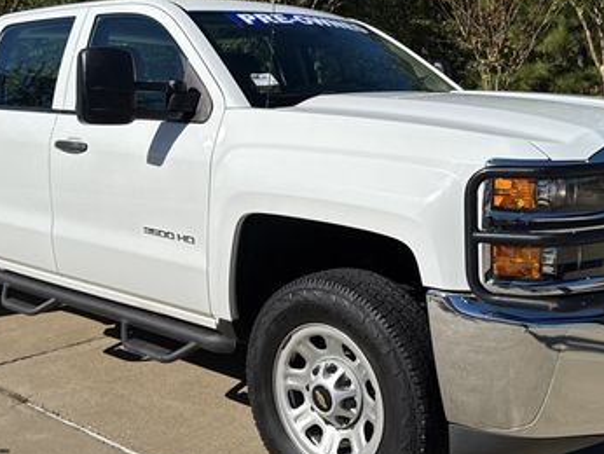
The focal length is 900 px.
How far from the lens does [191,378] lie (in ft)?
16.7

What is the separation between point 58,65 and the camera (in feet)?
15.6

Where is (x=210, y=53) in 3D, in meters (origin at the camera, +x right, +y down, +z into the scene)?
(-0.41, -0.77, 3.96)

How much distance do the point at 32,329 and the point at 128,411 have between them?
180 cm

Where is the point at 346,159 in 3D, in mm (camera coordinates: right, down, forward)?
(161, -244, 3241)

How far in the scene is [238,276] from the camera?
3.82m

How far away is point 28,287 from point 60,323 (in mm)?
1313

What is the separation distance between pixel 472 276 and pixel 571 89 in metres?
17.2

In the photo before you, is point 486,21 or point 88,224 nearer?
point 88,224

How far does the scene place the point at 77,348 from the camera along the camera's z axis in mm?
5642

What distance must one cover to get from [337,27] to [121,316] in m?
1.88

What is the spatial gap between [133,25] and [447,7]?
1642cm

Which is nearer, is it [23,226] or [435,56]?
[23,226]

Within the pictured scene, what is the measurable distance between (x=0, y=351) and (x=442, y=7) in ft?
53.4

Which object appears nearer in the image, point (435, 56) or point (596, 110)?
point (596, 110)

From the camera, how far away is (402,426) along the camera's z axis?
314cm

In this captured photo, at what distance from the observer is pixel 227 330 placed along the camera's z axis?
389 cm

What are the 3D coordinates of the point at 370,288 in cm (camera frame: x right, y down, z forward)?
(25, 22, 325)

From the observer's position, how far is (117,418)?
4.49m

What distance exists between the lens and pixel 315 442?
3.58 meters

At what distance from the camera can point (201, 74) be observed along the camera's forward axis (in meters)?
3.92

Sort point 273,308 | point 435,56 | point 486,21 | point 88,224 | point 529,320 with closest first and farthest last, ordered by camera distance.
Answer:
1. point 529,320
2. point 273,308
3. point 88,224
4. point 486,21
5. point 435,56

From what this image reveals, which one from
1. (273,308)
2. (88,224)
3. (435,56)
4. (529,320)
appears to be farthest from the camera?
(435,56)
